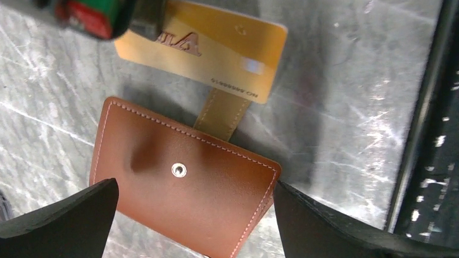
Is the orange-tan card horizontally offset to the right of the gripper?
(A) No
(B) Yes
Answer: (B) Yes
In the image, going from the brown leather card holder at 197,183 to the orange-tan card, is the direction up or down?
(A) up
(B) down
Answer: (A) up
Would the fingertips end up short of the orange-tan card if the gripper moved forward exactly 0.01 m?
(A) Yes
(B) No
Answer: (A) Yes
